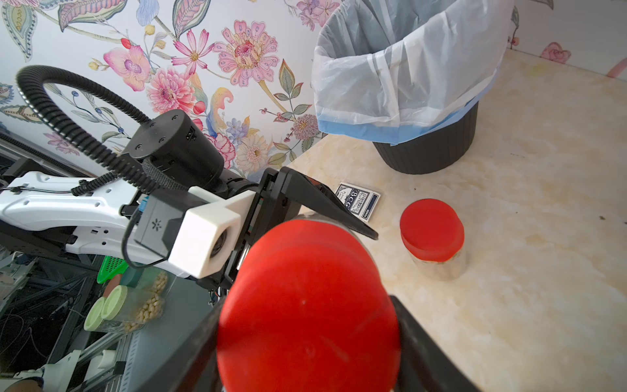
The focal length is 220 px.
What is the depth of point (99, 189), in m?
0.286
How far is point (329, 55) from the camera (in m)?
0.368
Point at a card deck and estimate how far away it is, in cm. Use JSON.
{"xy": [358, 202], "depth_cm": 47.7}
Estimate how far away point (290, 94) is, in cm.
64.4
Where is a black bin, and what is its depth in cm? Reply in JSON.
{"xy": [424, 149], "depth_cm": 38.1}
